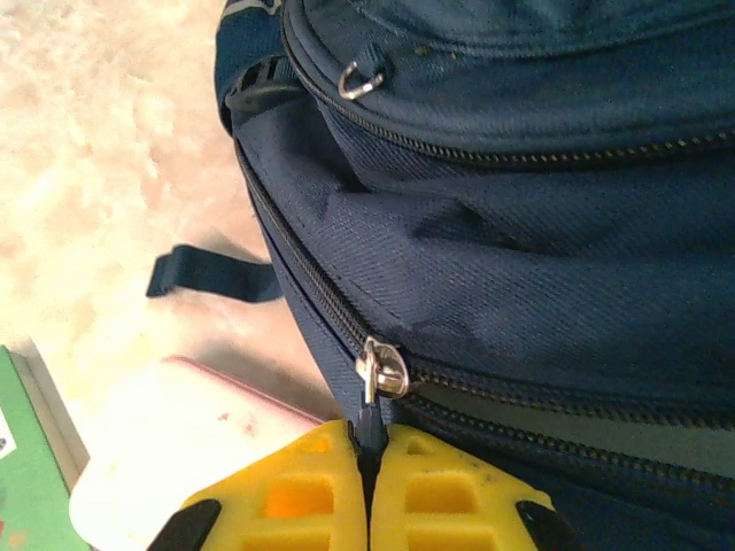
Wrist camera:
Camera distance of pixel (124, 225)? (in cm) Answer in JSON.

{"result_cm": 28.7}

Note to self: check how much farther pixel (278, 436) is from the camera than pixel (538, 194). (in cm) Answer in JSON.

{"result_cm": 10.5}

I want to know how far pixel (140, 528) is from the camera. (in cm) Answer in JSON.

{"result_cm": 19.7}

I want to know how far pixel (610, 226) is from the camera. (in cm) Answer in JSON.

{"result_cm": 9.4}

